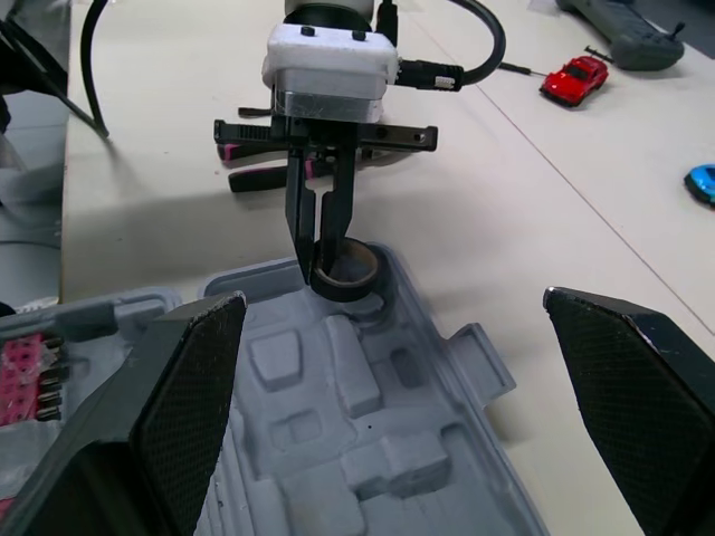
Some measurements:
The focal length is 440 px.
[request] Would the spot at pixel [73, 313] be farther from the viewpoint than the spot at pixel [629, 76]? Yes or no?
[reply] No.
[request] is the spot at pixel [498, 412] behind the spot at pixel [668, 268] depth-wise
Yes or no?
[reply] No.
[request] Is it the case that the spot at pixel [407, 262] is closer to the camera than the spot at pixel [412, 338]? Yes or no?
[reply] No.
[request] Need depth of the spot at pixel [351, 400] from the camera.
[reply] From where the picture was taken, the spot at pixel [351, 400] is about 8.8 inches away.
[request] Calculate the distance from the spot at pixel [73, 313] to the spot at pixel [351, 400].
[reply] The real-world distance between the spot at pixel [73, 313] and the spot at pixel [351, 400] is approximately 6.0 inches.
